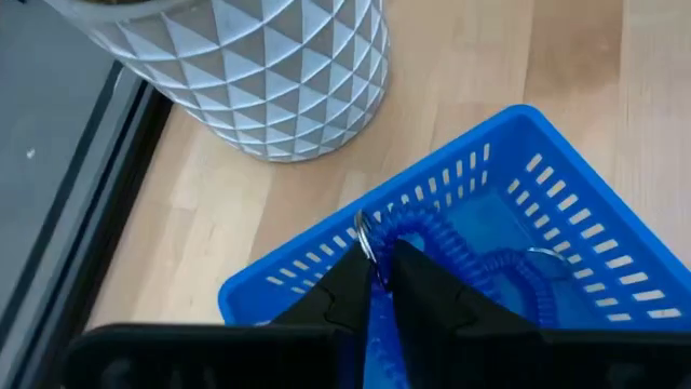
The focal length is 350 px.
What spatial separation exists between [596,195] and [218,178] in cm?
20.8

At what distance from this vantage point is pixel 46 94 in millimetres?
1621

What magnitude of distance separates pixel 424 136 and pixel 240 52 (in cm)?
11.9

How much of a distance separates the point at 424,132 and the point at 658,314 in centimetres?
13.5

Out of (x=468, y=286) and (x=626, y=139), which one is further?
(x=626, y=139)

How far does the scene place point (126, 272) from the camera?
227 mm

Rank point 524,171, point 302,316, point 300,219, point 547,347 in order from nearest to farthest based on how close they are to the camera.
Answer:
point 547,347
point 302,316
point 524,171
point 300,219

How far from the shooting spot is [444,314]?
0.06 meters

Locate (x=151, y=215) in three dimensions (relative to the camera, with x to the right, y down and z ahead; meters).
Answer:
(-0.134, 0.012, 0.237)

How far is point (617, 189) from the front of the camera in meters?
0.18

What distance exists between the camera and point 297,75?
0.15 m

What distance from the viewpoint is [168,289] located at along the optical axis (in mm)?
216

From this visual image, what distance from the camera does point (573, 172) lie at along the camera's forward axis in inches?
5.06

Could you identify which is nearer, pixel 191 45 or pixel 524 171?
pixel 191 45

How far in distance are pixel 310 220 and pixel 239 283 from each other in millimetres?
71

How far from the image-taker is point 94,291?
225 mm

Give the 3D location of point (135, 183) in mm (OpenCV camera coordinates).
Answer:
(-150, -10, 245)
